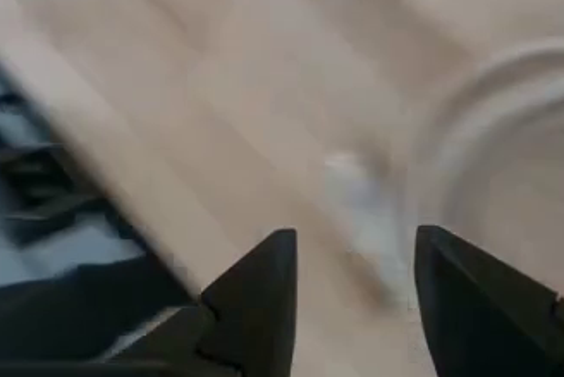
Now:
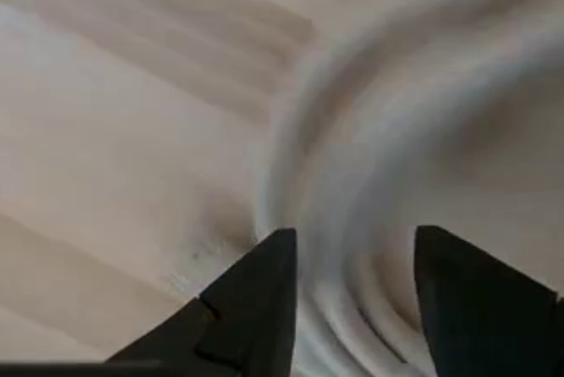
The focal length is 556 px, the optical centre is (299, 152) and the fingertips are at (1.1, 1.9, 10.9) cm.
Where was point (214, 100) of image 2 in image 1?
[394, 84]
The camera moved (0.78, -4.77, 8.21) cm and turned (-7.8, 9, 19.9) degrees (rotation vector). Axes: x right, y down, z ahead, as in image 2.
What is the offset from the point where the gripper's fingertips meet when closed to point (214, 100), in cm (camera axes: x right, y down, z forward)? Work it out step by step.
Same point in image 1: (394, 84)
Lens distortion: small
Without the rotation = (394, 84) rotated by (7.8, -9, -19.9) degrees = (266, -6)
Parallax in y = -6 - 100 = -106 px
Pixels from centre = -6 - 152 = -158 px
Depth = (focal length * move down - pixels from centre * move ahead) / parallax = (556 * (-4.77) - (-158) * 8.21) / (-106) = (-2652.12 - (-1297.18)) / (-106) = -1354.94 / (-106) = 12.8 cm
Right of the camera = (x - centre x) * depth / focal length = (214 - 299) * 12.8 / 556 = -2.0 cm
Down from the camera = (y - centre y) * depth / focal length = (100 - 152) * 12.8 / 556 = -1.2 cm
Offset = (right, down, depth) - fingertips = (-2.0, -1.2, 12.8) - (1.1, 1.9, 10.9) = (-3.1, -3.1, 1.9) cm
Would closing now pinch that exact spot? no
